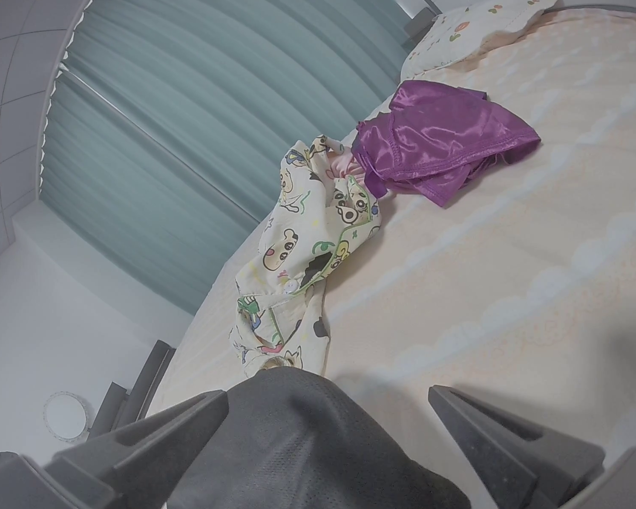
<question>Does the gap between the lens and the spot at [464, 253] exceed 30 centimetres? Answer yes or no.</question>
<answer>no</answer>
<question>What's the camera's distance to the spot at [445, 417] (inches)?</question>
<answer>approx. 2.6 inches</answer>
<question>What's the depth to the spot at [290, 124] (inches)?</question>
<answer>approx. 51.9 inches</answer>
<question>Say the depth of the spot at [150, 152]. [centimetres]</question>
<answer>approx. 139.2 centimetres</answer>
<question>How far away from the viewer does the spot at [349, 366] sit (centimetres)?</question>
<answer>approx. 14.5 centimetres</answer>
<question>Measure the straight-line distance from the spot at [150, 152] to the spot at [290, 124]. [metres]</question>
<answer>approx. 1.103 metres</answer>
